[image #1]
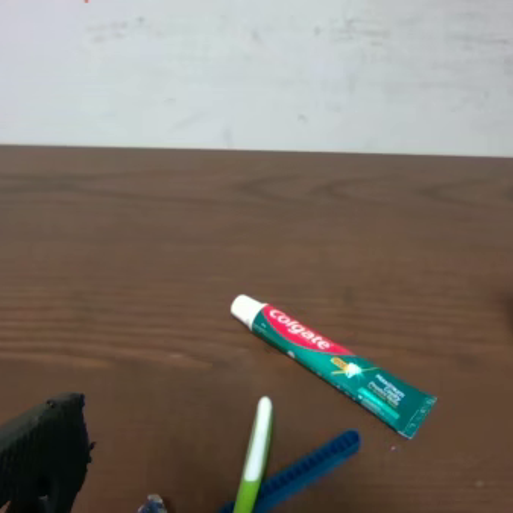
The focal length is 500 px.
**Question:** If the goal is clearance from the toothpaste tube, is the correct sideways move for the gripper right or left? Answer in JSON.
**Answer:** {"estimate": "left"}

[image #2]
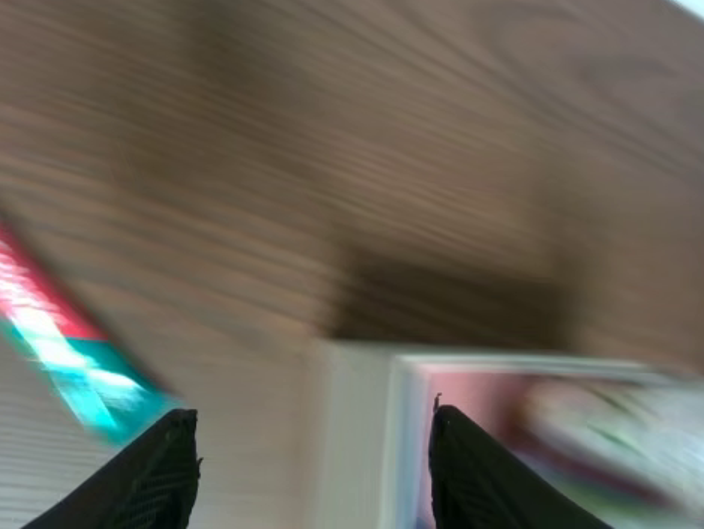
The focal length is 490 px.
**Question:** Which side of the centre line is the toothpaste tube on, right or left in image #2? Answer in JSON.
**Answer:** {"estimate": "left"}

